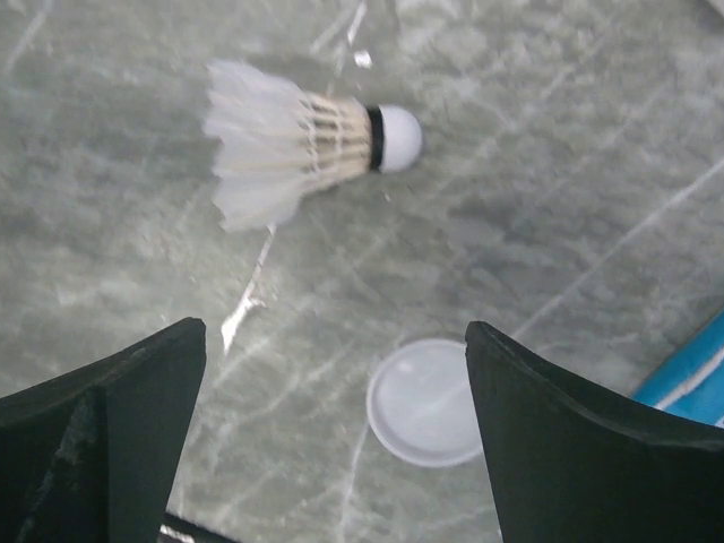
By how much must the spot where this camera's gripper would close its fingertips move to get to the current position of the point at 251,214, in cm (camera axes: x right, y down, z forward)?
(-3.2, -3.9, 3.4)

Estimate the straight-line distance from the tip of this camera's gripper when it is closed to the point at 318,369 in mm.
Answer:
101

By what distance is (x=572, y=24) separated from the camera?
207 millimetres

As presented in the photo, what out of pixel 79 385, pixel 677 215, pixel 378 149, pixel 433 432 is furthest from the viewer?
pixel 433 432

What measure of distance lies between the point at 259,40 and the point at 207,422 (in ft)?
0.618

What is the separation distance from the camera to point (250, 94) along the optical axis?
170 mm

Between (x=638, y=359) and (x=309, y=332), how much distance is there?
0.519ft

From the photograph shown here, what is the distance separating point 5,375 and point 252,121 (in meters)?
0.204

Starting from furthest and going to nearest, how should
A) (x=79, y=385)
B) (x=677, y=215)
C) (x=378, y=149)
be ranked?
(x=677, y=215) → (x=378, y=149) → (x=79, y=385)

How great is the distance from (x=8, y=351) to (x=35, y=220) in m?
0.073

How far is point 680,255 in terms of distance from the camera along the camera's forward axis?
224 mm

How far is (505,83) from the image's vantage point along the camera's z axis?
213 millimetres

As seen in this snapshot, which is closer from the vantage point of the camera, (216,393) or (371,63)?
(371,63)

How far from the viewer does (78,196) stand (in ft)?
0.761

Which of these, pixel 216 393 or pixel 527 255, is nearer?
pixel 527 255

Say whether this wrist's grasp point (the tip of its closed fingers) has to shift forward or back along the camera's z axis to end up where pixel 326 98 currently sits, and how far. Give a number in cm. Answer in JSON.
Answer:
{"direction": "forward", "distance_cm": 4.2}

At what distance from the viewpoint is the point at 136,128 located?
0.735ft

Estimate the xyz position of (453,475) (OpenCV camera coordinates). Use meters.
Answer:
(0.047, 0.105, 0.253)

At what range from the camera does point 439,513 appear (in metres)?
0.258

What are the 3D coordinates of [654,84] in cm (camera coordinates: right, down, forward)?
(12.5, -8.0, 21.0)

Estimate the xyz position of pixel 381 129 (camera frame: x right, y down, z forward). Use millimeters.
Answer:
(8, -56, 193)

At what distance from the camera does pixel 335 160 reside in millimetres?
190

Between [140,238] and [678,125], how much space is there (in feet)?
0.819

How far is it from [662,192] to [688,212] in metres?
0.015

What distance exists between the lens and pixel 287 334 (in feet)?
0.792

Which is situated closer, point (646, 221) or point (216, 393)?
point (646, 221)

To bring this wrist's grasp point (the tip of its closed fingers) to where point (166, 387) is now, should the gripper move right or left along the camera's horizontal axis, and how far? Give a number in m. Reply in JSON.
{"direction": "left", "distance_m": 0.038}
